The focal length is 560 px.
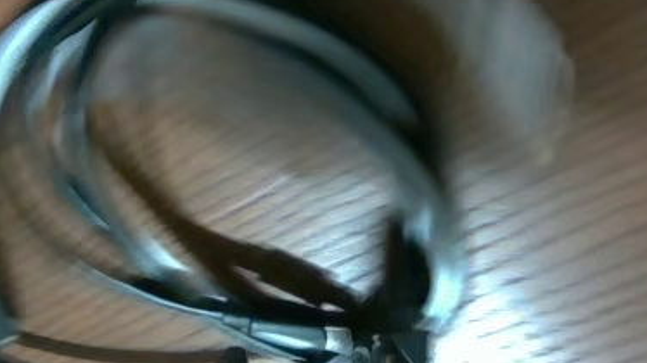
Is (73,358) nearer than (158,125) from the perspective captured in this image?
No

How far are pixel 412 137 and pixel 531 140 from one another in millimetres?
26

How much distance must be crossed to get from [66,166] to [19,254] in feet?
0.107

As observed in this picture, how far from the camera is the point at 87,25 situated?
0.134 meters

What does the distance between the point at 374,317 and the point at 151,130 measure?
0.074m

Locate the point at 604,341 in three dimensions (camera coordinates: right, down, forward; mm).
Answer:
(68, 39, 137)

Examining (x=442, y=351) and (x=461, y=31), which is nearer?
(x=461, y=31)

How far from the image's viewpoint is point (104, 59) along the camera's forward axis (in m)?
0.136

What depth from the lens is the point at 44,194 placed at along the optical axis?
0.149m

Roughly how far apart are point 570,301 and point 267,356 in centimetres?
7.8

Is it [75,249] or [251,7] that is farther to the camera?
[75,249]

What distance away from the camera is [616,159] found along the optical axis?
12.6cm

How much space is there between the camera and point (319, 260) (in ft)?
0.466

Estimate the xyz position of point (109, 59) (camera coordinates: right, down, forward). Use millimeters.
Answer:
(-52, -30, 136)

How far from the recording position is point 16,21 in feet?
0.447

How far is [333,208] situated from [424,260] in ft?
0.084

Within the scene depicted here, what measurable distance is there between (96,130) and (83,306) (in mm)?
52

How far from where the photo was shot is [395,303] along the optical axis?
0.465ft

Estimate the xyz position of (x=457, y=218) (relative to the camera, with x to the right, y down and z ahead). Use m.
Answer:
(0.032, 0.009, 0.134)

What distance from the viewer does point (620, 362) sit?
0.454 ft

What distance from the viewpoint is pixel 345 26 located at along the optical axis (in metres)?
0.126
